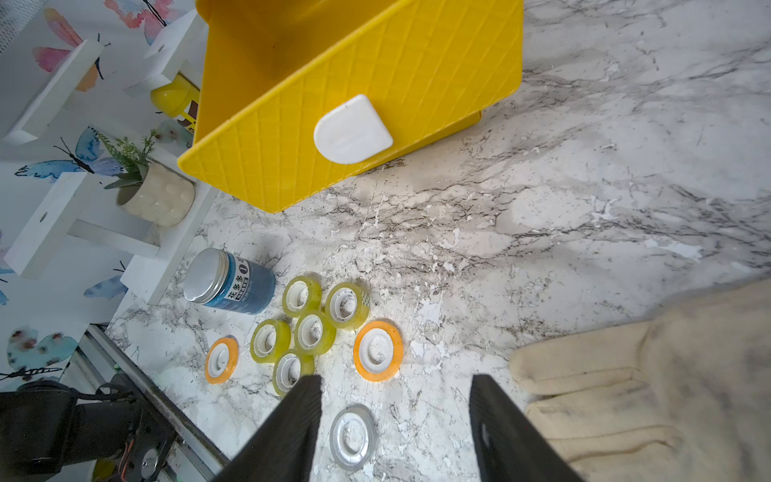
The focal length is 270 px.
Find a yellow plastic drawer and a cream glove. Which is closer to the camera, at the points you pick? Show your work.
Yellow plastic drawer: at (429, 56), depth ≈ 12.3 cm
Cream glove: at (659, 407), depth ≈ 17.8 cm
Comparison: 12.3 < 17.8
Answer: yellow plastic drawer
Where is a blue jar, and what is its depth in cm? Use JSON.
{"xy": [229, 283], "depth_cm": 31.7}
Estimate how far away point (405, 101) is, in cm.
14.0
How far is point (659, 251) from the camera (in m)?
0.213
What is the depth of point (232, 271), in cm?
32.2
